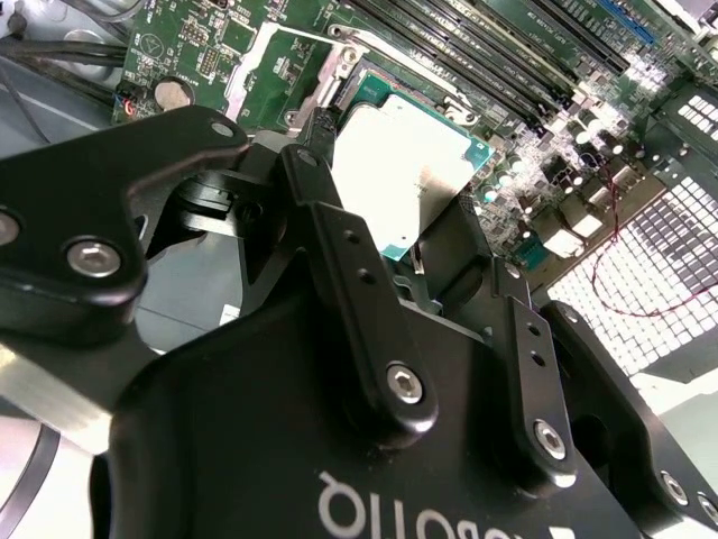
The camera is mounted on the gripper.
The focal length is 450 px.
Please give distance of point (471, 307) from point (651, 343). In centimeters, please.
Around 17.4 centimeters.
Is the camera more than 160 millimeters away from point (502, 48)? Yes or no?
Yes.
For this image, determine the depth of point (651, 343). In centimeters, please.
That's 24.0 centimeters.
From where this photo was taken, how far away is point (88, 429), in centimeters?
Around 6.4 centimeters.
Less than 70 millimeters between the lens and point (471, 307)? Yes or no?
No.
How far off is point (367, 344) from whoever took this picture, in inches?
Close to 2.8 inches.
